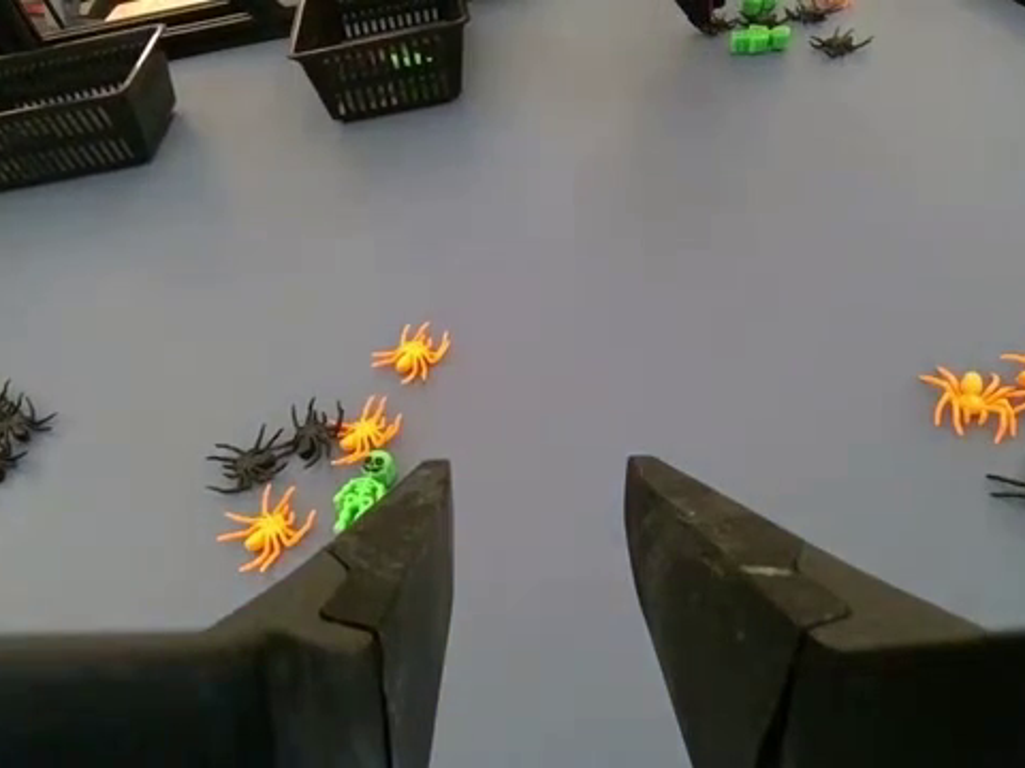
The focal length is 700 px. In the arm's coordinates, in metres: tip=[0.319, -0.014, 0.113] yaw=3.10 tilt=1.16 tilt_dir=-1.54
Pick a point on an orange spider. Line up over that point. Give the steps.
Orange spider: at (270, 536)
Spot straight below the gripper: (574, 748)
Error right in the picture: about -0.100 m
Error up in the picture: about 0.074 m
Picture right, in the arm's axes = (cos(yaw), sin(yaw)) = (cos(3.10), sin(3.10)) = (-0.999, 0.042)
Picture up, in the arm's axes = (-sin(yaw), cos(yaw)) = (-0.042, -0.999)
Move = error right * picture right + error up * picture up = -0.100 * (-0.999, 0.042) + 0.074 * (-0.042, -0.999) = (0.097, -0.078) m
Goal = tip + move = (0.319, -0.014) + (0.097, -0.078) = (0.416, -0.092) m
Distance to move = sqrt(0.097^2 + (-0.078)^2) = 0.124 m
Lined up to begin with (within 0.02 m)? 0.124 >= 0.02, so no
